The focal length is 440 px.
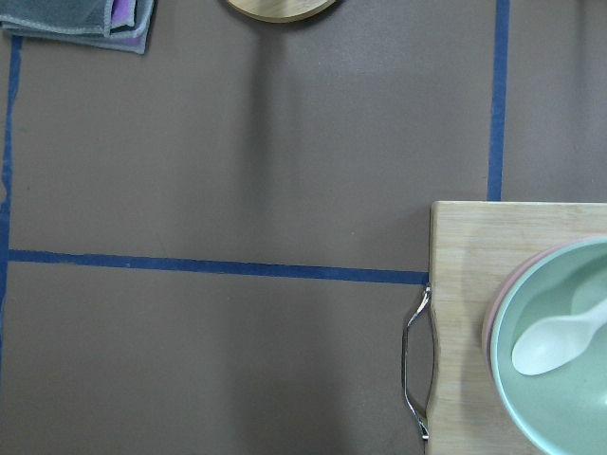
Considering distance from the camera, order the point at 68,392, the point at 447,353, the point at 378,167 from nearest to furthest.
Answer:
the point at 447,353
the point at 378,167
the point at 68,392

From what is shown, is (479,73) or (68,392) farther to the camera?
(68,392)

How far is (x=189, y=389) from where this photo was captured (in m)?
0.357

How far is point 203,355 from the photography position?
357 millimetres

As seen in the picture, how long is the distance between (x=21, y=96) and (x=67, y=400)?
0.263 m

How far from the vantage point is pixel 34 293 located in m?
0.372

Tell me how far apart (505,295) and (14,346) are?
38.9 centimetres

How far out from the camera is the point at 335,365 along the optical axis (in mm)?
346

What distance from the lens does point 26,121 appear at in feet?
1.232

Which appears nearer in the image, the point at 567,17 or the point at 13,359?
the point at 567,17

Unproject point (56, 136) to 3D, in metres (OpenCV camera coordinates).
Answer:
(-0.211, -0.076, 0.372)

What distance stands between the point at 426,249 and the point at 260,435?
7.80 inches

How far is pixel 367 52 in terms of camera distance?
34.7cm

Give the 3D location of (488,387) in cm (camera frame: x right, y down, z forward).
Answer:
(13.4, 11.7, 31.9)

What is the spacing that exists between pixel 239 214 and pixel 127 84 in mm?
145

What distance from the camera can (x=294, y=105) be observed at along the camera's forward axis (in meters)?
0.352

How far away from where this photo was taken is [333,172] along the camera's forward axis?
0.348 metres

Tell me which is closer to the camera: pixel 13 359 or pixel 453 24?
pixel 453 24

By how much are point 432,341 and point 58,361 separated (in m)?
0.308

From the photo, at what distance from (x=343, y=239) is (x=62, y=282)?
24.0cm

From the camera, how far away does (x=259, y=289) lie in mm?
353

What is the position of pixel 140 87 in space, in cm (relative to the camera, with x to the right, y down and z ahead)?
(-13.7, -11.5, 36.6)

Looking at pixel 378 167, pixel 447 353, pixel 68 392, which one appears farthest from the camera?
pixel 68 392
